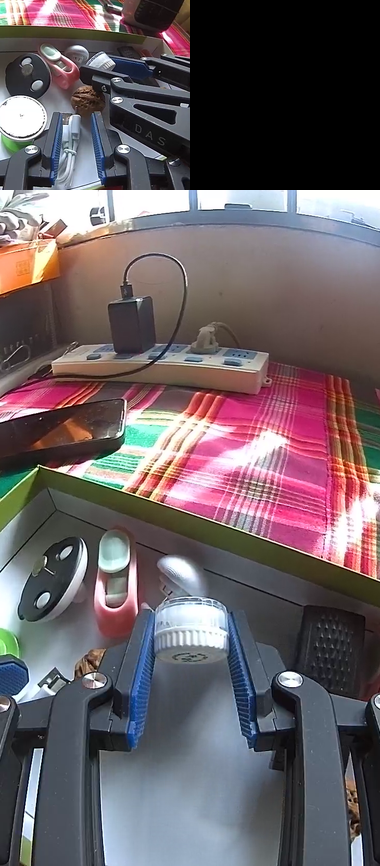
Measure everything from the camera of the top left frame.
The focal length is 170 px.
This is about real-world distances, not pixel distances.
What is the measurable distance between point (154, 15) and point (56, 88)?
0.768 feet

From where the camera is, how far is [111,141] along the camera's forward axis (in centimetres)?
9.2

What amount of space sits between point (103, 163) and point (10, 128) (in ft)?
0.19

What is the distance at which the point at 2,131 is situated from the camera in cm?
8.9

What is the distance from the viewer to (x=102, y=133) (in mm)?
96

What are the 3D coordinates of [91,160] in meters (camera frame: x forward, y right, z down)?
(0.135, -0.002, 0.056)

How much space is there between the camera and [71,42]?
179 millimetres

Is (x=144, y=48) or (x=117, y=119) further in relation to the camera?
(x=144, y=48)

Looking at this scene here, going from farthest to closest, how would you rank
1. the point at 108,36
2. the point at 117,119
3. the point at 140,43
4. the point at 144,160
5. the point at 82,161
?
1. the point at 140,43
2. the point at 108,36
3. the point at 82,161
4. the point at 117,119
5. the point at 144,160

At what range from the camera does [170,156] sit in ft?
0.26

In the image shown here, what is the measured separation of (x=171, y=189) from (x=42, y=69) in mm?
126

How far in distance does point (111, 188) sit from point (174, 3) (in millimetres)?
310

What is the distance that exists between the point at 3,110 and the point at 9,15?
16.2cm

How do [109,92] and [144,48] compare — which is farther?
[144,48]

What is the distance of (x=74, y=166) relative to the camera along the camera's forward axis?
0.13 m

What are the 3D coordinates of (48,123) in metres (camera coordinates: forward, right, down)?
(0.136, -0.039, 0.025)

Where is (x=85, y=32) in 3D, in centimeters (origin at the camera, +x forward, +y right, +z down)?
(17.5, -1.0, -6.8)

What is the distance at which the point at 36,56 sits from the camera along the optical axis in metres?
0.14

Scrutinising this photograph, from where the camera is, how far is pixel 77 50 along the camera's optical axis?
6.46 inches

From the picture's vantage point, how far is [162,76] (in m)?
0.15

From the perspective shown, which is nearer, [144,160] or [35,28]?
[144,160]

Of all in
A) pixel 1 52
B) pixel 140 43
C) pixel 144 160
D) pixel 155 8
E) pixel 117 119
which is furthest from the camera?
pixel 155 8

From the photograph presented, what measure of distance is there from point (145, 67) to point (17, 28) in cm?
12.6
